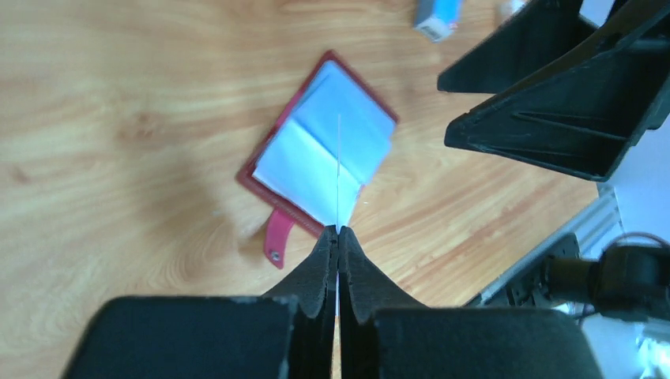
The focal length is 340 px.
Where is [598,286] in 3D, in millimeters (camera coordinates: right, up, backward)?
(320, -116, -420)

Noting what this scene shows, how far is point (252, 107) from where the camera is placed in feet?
0.94

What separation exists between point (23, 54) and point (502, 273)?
519mm

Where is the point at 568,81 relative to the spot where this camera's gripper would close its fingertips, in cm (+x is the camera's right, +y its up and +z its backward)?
(10.3, 6.7, -0.2)

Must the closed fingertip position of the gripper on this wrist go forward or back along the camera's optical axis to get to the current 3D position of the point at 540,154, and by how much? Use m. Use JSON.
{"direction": "forward", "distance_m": 0.027}

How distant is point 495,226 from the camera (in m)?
0.46

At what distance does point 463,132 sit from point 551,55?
10.1 centimetres

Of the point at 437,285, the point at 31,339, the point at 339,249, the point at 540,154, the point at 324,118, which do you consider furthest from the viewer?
the point at 437,285

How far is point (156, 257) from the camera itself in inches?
9.44

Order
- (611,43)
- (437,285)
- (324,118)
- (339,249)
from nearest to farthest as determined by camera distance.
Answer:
(339,249), (611,43), (324,118), (437,285)

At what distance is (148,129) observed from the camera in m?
0.24

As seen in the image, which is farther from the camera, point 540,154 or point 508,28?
point 508,28

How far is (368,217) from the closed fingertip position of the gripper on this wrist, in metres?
0.20

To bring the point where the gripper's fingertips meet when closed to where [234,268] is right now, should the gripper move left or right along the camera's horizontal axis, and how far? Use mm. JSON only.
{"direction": "left", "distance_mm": 82}

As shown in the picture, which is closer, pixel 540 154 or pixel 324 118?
pixel 540 154

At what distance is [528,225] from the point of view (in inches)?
19.57

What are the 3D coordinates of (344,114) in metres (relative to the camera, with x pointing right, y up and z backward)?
(0.004, 0.074, -0.325)

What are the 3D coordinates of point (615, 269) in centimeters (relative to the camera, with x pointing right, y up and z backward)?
(32.9, -9.2, -40.5)

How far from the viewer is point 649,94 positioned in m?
0.14

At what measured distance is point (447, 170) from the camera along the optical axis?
412mm

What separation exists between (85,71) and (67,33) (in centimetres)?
2.6

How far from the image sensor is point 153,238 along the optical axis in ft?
0.79

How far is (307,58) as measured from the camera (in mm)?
320

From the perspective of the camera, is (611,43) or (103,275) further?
(103,275)

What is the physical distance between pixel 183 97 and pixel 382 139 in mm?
185

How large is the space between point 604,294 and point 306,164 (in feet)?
1.28

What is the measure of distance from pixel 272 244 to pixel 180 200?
7.5 cm
